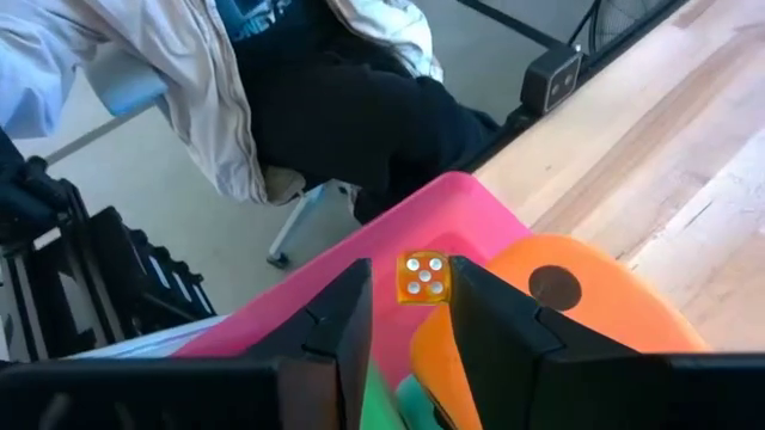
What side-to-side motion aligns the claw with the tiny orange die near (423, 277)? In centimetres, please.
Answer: right: 0.1 cm
